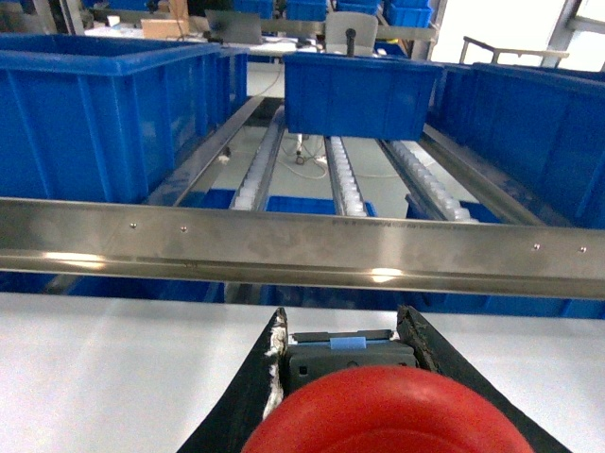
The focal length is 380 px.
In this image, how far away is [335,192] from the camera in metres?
0.63

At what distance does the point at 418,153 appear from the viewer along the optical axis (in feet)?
2.86

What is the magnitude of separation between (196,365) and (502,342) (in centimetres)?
40.6

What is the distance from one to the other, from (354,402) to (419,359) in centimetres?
3.1

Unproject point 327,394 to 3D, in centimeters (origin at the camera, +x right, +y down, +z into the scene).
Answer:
(0.3, 2.6, 6.2)

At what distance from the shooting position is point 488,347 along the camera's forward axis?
51.6cm

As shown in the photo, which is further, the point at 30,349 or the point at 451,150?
the point at 451,150

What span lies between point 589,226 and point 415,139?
1.576ft

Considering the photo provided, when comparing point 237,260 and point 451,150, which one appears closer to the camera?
point 237,260

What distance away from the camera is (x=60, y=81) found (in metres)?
0.36

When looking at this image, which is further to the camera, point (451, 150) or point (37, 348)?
point (451, 150)

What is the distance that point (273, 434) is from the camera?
2.85 inches

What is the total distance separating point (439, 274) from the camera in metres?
0.47

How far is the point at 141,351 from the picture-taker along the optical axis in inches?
18.74

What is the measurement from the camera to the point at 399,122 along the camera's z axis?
2.875 ft

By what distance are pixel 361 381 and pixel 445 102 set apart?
1019mm

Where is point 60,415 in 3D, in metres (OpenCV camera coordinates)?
(-0.267, 0.193, 0.407)

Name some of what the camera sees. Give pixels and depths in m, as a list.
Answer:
- blue container (95, 113): 0.382 m
- red button (378, 417): 0.060 m
